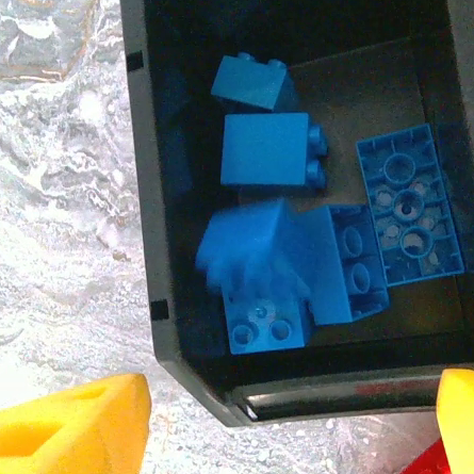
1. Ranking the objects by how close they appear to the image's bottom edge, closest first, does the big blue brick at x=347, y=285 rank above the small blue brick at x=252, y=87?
yes
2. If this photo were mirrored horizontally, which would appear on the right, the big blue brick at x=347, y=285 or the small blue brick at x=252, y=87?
the small blue brick
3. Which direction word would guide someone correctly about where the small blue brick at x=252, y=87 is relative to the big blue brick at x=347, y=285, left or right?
left
